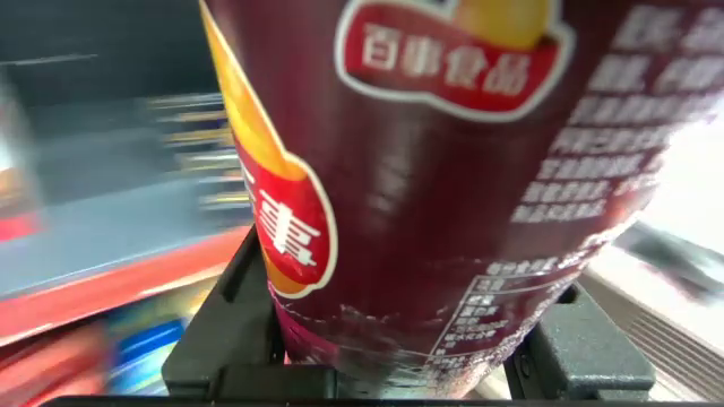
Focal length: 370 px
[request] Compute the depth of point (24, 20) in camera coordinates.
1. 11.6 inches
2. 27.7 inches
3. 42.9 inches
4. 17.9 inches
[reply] 4. 17.9 inches
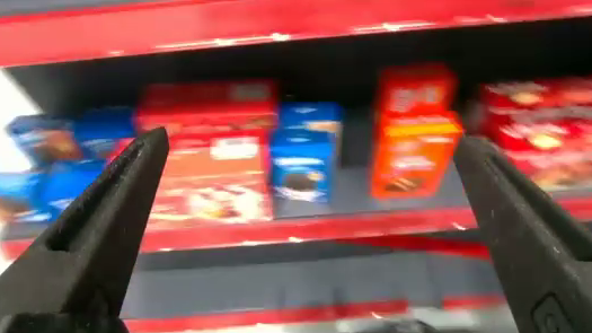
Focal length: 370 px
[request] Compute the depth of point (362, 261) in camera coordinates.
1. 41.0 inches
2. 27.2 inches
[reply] 1. 41.0 inches
